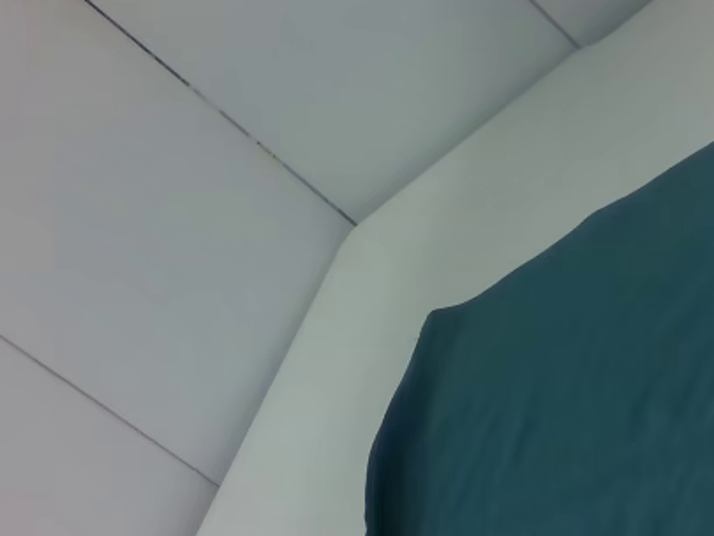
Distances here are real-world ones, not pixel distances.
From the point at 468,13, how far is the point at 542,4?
0.242 ft

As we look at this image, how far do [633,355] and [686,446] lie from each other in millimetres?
95

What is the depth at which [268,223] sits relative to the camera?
123.7cm

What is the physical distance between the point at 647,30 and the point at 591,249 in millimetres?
286

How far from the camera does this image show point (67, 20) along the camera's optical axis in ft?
3.788

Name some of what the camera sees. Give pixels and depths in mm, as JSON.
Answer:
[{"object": "grey panelled wall", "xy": [96, 143], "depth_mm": 1130}, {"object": "shirt", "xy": [711, 462], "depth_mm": 463}]

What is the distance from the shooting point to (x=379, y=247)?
1146 mm

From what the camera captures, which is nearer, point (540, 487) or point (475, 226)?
point (540, 487)

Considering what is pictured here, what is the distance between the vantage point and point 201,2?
1.126m

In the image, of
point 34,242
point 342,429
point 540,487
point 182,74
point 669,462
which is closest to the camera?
point 669,462

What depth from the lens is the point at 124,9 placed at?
116.6cm

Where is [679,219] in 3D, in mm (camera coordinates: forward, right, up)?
(631, 192, 29)

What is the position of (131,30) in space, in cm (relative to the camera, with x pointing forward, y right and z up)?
(118.5, -24.3, 25.6)

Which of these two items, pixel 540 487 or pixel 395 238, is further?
pixel 395 238

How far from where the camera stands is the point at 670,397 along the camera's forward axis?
1.708ft

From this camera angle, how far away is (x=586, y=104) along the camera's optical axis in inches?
35.70

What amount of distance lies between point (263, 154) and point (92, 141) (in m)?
0.211

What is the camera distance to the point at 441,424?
2.363 feet
